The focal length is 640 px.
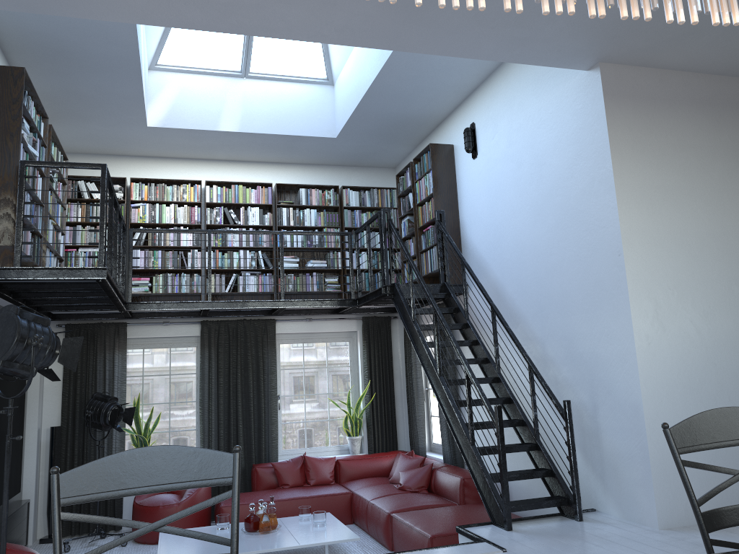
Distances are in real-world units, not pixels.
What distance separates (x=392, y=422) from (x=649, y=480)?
4503 millimetres

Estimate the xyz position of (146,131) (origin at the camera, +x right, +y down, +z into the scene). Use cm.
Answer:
(-260, -140, 746)

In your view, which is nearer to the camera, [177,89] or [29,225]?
[29,225]

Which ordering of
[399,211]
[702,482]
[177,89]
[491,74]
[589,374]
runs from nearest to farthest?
1. [702,482]
2. [589,374]
3. [491,74]
4. [177,89]
5. [399,211]

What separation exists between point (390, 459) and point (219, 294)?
2.98 metres

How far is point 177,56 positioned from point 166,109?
63 cm

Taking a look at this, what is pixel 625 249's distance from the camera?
14.9 feet

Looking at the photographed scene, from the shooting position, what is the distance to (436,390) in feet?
18.2

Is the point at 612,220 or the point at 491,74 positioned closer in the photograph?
the point at 612,220

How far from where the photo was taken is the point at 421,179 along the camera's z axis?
7510 mm

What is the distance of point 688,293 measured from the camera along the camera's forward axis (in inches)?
182

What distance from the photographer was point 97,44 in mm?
5514

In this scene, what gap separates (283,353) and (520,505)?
177 inches

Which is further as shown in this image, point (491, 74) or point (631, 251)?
point (491, 74)

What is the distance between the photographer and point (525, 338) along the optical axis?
228 inches

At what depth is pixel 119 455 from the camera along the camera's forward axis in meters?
1.45

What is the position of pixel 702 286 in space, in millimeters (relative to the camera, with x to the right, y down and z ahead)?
(2433, 253, 4671)

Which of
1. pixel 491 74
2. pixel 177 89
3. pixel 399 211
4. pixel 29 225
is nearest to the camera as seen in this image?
pixel 29 225

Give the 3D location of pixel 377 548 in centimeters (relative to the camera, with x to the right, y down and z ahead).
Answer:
(7, 281, 604)

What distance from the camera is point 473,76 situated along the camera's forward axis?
647cm

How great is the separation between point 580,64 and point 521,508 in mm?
3296

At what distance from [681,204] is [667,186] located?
0.17 m

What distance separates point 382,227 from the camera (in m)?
6.82
